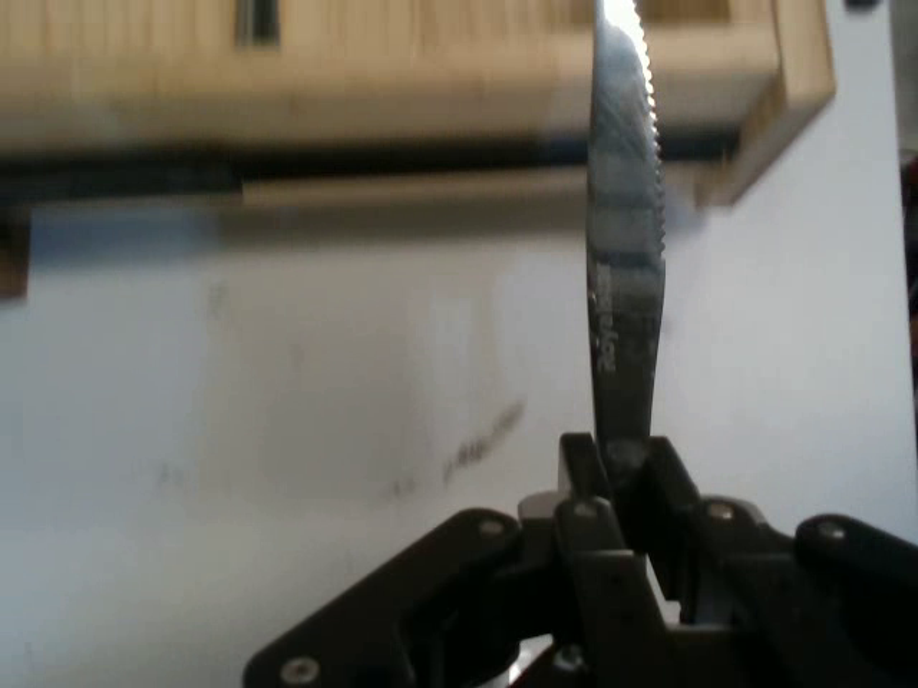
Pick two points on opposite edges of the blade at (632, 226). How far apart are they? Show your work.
Real size ~ 1.4 cm
Opposite edges: (585, 226), (663, 226)
Size in the image = 663 - 585 = 78 px
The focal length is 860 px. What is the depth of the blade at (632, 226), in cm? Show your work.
Depth = focal length * real size / size in the image = 860 * 1.4 / 78 = 15.4 cm
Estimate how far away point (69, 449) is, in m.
0.351
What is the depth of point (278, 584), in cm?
34.7
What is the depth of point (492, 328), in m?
0.364
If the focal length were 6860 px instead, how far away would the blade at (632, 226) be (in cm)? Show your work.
Depth = focal length * real size / size in the image = 6860 * 1.4 / 78 = 123.1 cm
